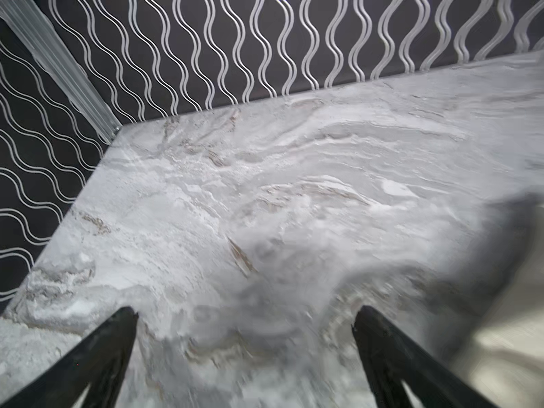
Input: From where this photo was taken, how far away is pixel (490, 111)?
1: 10 cm
2: 18 cm
3: 5 cm
4: 32 cm
Output: 4
Input: As seen in the photo, which lies farther from the camera: pixel (84, 78) or pixel (152, 267)?
1: pixel (152, 267)
2: pixel (84, 78)
Output: 2
Input: What's the distance from my viewpoint to pixel (175, 339)?
1: 5 cm
2: 10 cm
3: 21 cm
Output: 3
Input: Report the depth value at pixel (97, 139).
1: 26 cm
2: 41 cm
3: 16 cm
4: 64 cm
Output: 2
